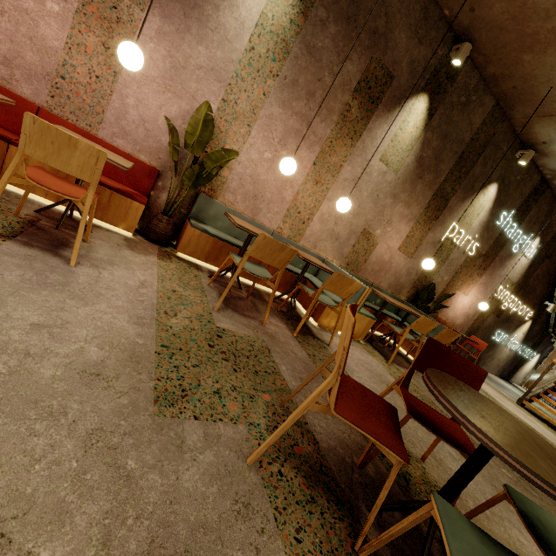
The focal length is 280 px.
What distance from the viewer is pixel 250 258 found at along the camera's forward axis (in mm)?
3901

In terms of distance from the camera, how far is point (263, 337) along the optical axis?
2.66m

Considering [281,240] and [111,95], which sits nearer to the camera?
[111,95]

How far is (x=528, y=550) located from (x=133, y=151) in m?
4.96

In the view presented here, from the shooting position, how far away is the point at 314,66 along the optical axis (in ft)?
12.0

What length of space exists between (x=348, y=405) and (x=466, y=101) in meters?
5.65

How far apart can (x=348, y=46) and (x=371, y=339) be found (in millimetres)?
4251

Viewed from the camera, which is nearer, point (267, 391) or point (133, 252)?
point (267, 391)

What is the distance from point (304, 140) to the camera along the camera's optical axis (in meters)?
4.00

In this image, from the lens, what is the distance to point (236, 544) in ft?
3.28

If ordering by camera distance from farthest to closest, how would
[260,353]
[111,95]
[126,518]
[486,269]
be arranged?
[486,269]
[111,95]
[260,353]
[126,518]

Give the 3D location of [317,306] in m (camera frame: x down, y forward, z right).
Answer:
(0.41, 3.97, 0.56)

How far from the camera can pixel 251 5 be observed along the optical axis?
3.18 m

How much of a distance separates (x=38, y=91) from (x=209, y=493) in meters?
3.91

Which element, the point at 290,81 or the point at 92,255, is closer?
the point at 92,255

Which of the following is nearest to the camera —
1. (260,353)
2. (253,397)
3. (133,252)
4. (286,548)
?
(286,548)

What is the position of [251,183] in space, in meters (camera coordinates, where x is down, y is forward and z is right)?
(-1.34, 3.98, -0.37)

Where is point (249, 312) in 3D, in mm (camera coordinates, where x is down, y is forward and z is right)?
(379, 3029, -312)

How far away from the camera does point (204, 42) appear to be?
3160 mm

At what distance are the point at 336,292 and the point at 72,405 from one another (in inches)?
101

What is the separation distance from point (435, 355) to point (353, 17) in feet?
13.8

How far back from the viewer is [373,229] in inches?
200

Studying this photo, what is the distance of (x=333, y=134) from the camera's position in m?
4.12
